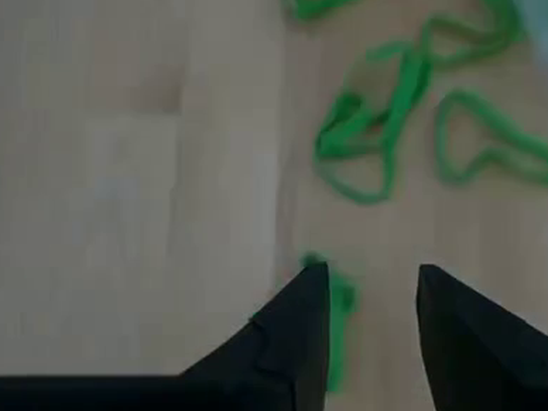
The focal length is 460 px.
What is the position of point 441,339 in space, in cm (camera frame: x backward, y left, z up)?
(-7.9, -3.0, -2.4)

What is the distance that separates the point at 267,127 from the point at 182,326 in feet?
0.288

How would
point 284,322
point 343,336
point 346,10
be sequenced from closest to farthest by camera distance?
point 284,322, point 343,336, point 346,10

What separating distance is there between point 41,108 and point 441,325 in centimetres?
18.9

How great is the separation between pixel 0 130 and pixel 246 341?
0.589 ft

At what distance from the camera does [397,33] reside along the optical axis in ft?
0.672

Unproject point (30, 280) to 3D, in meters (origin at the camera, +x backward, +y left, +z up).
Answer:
(-0.188, 0.094, -0.029)

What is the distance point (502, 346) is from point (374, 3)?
186 millimetres

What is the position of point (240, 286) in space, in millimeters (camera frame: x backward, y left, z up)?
(-184, 13, -32)

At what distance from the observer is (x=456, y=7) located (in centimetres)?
20.6

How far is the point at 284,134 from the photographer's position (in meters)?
0.197

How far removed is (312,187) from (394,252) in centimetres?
4.3

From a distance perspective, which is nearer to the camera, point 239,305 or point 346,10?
point 239,305

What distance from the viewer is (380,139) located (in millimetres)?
193

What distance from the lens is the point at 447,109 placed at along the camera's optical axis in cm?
19.5

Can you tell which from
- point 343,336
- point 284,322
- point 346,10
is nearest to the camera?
point 284,322

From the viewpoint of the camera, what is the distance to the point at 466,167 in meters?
0.190

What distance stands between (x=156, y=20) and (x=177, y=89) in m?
0.035

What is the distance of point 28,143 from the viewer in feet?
0.659

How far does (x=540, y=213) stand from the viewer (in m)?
0.184

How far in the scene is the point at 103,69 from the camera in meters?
0.207

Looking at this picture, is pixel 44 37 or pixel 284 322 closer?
pixel 284 322

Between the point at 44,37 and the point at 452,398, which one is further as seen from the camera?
the point at 44,37
